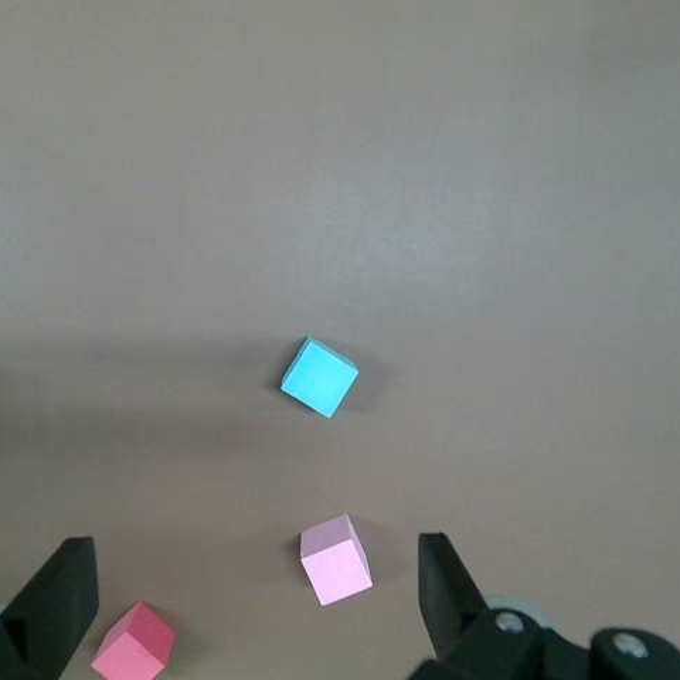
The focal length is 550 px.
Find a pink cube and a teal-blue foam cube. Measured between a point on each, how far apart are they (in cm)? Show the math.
Pink cube: pixel (335, 560), depth ≈ 58.6 cm
Teal-blue foam cube: pixel (318, 378), depth ≈ 56.9 cm
Difference across the image ≈ 19.7 cm
Depth difference = 58.6 − 56.9 = 1.7 cm
Total distance = √(difference across the image² + depth difference²) = √(19.7² + 1.7²) = 19.8 cm
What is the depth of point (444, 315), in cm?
61.8
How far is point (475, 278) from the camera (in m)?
0.613
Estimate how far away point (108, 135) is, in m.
0.598
